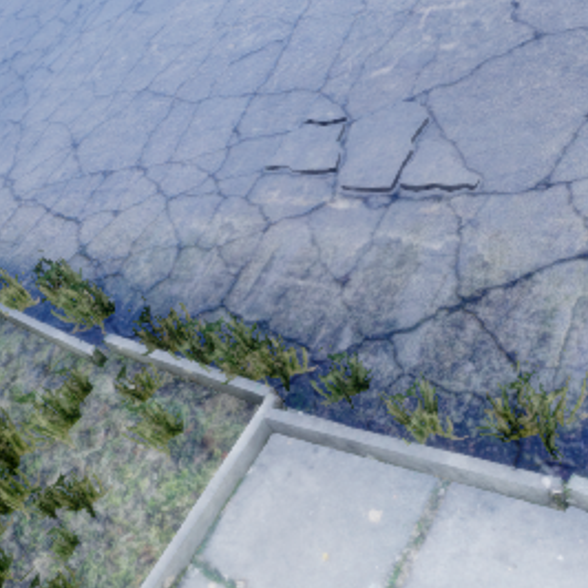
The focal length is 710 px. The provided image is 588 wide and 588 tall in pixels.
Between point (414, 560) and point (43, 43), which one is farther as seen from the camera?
point (43, 43)

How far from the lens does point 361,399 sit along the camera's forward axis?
3901 mm

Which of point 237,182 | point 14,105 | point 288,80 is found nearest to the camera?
point 237,182

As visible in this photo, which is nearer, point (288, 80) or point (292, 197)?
point (292, 197)

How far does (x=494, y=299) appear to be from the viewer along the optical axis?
4008mm

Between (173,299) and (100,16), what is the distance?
5.76 metres

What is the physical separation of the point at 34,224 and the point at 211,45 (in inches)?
99.9

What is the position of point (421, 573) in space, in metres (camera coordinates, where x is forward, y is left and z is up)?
(3.20, -0.53, -1.23)

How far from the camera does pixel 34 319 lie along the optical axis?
17.4ft

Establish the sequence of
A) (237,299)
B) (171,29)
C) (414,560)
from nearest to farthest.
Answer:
(414,560), (237,299), (171,29)

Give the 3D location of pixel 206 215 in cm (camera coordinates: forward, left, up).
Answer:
(549, 70, 60)

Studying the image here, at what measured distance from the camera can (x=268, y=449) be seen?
12.8 feet

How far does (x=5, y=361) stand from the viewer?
17.6 feet

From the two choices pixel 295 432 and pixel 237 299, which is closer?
pixel 295 432

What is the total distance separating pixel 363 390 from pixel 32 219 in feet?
13.6

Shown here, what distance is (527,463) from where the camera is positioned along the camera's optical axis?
133 inches

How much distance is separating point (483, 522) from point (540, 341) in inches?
38.3

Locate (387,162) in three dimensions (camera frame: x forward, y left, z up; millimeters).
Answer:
(4979, -570, 855)

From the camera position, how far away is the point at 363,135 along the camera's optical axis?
17.3 feet

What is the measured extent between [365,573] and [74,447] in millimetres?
2129

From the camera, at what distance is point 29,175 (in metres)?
7.21

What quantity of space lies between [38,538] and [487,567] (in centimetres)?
257

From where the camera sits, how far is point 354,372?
3.83 m
